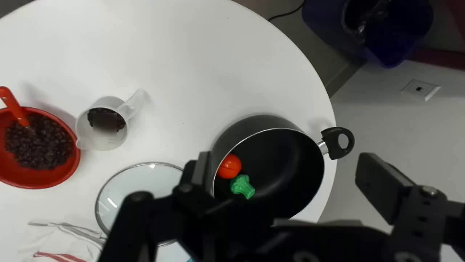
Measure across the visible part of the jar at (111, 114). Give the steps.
Physical size ≈ 10.2 cm
Edge pixels: (107, 96), (118, 146)
Size in pixels = √((118 - 107)² + (146 - 96)²) = 51 px
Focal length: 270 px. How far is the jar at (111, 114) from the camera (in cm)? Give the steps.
Depth = focal length · physical size / size in pixels = 270 · 10.2 / 51 = 54.0 cm
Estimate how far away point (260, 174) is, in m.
0.67
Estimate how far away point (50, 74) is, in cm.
47.6
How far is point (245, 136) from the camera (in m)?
0.50
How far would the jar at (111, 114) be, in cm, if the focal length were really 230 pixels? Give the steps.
Depth = focal length · physical size / size in pixels = 230 · 10.2 / 51 = 46.0 cm
